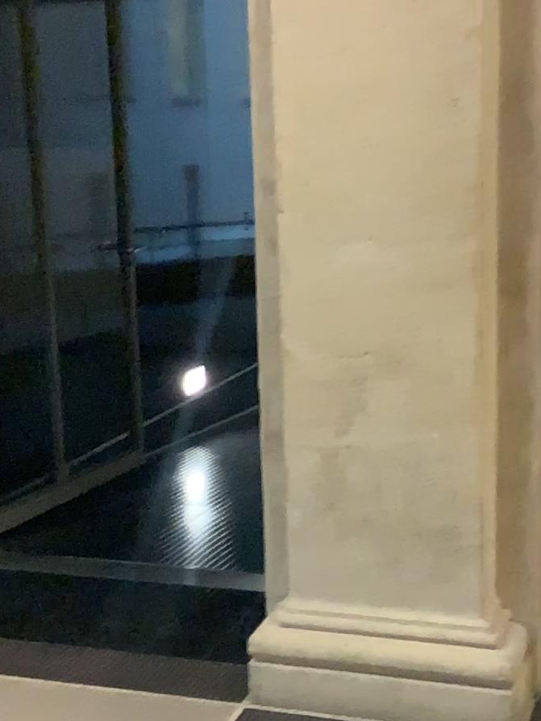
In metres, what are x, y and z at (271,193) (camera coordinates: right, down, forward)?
(0.00, -0.43, 3.36)

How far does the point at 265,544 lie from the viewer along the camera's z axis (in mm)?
3546

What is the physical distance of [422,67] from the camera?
10.3 ft

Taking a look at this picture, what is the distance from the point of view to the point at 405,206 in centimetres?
323

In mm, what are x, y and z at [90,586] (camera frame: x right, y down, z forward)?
(-616, 775, 4406)

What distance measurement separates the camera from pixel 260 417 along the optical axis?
3.53m

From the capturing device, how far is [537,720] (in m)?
3.29

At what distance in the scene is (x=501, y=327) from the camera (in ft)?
10.7

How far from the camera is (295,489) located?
11.3 ft

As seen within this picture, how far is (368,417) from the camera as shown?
3360 millimetres

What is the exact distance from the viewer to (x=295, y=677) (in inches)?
136
